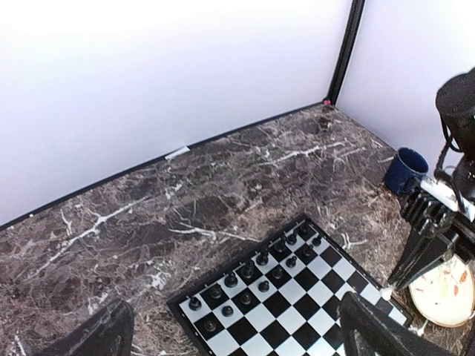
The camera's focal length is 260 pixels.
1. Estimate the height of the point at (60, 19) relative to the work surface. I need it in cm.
32.6 centimetres
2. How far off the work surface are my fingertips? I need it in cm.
26.9 centimetres
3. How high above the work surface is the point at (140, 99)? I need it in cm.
14.0 centimetres
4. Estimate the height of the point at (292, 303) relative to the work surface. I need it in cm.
1.7 centimetres
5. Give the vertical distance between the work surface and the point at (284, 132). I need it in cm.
0.0 centimetres
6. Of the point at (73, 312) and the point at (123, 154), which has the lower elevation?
The point at (73, 312)
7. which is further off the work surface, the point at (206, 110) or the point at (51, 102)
The point at (51, 102)
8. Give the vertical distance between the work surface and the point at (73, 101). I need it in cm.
18.0 centimetres
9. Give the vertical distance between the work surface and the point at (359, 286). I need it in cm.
1.7 centimetres
